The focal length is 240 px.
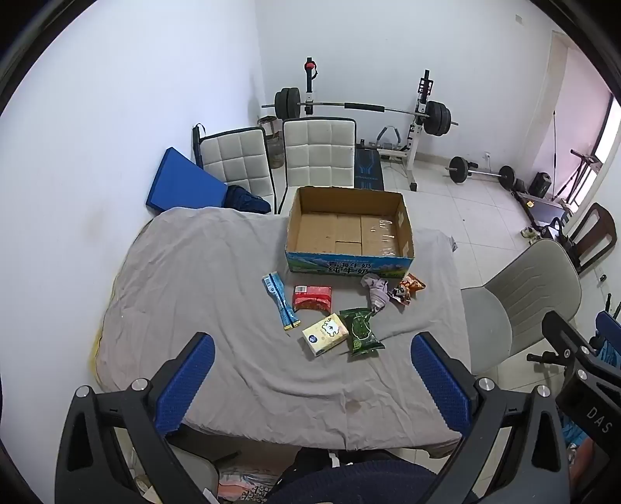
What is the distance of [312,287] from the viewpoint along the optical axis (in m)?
0.613

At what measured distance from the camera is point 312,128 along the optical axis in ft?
3.551

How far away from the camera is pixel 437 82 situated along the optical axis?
145.4cm

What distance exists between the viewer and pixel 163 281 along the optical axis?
0.636 m

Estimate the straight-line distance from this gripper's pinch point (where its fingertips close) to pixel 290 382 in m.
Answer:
0.433

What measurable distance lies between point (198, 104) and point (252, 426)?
1.380m

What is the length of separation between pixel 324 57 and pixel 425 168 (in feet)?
4.815

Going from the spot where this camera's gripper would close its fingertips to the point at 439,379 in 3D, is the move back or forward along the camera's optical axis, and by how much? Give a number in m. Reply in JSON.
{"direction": "back", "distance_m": 0.044}

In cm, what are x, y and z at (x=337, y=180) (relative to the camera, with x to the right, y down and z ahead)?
(13.7, -46.1, 129.3)

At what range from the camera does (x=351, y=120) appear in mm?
1039

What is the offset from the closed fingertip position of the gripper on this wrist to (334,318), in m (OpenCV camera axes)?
(0.051, 0.096, 0.416)

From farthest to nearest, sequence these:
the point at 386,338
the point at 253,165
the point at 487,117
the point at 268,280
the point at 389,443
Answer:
1. the point at 487,117
2. the point at 253,165
3. the point at 268,280
4. the point at 386,338
5. the point at 389,443

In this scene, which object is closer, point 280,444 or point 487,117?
point 280,444

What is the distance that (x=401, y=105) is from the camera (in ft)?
5.706

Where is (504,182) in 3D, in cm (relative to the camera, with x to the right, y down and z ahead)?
(220.7, -92.5, 196.9)

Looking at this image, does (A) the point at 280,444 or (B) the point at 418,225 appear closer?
(A) the point at 280,444

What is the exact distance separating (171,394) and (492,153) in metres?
2.998

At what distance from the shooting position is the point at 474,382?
7.1 cm

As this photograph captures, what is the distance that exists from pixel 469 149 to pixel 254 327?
265.9 centimetres

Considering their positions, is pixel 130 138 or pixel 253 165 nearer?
pixel 130 138

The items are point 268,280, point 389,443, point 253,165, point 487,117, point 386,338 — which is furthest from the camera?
point 487,117

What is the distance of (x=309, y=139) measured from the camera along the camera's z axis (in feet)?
3.686

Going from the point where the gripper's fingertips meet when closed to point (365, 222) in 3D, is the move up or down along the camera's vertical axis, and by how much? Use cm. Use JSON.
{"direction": "up", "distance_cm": 16.2}

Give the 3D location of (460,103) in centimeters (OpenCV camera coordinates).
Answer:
(140.1, -150.6, 155.0)

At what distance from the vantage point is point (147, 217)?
2.572 ft

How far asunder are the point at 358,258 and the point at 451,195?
1877 mm

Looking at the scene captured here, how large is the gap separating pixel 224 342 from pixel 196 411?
0.196 metres
